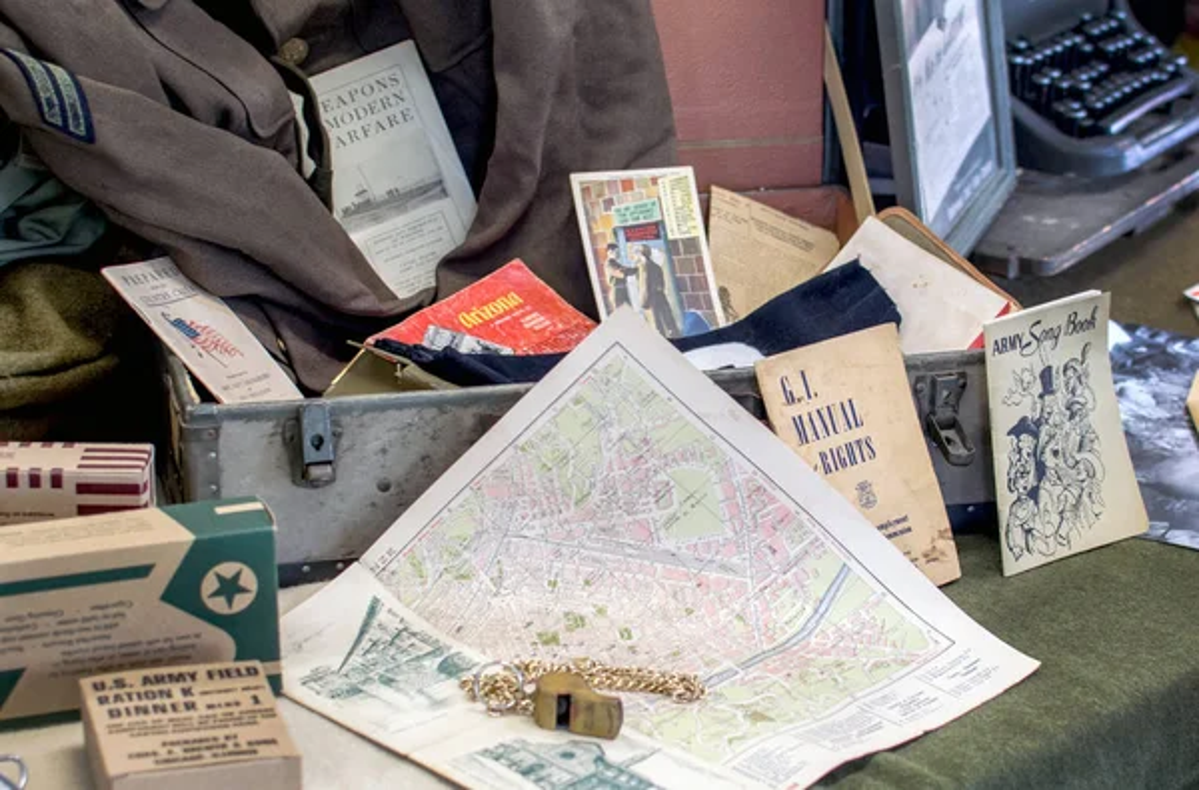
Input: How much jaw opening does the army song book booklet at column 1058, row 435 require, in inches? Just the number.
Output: 3.1
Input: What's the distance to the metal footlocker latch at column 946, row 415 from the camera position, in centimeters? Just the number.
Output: 155.2
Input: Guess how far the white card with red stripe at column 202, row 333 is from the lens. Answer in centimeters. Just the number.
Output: 152.6
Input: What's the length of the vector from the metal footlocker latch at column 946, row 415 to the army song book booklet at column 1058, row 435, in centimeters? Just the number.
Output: 7.2
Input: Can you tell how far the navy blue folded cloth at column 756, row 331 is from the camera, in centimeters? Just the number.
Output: 159.3
